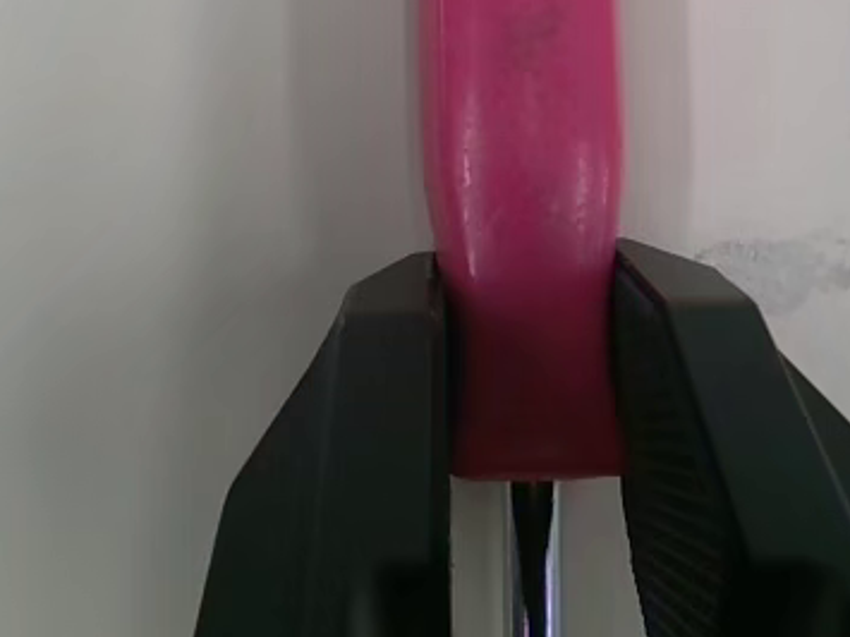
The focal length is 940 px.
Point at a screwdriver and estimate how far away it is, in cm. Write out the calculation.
Pixel: (520, 92)
Endpoints: (430, 199), (619, 191)
Apparent size = √((619 - 430)² + (199 - 191)²) = 189 px
True size ≈ 1.8 cm
Distance = focal length × true size / apparent size = 940 × 1.8 / 189 = 9.0 cm
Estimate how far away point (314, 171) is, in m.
0.10
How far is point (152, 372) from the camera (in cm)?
10.1
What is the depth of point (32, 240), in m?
0.10
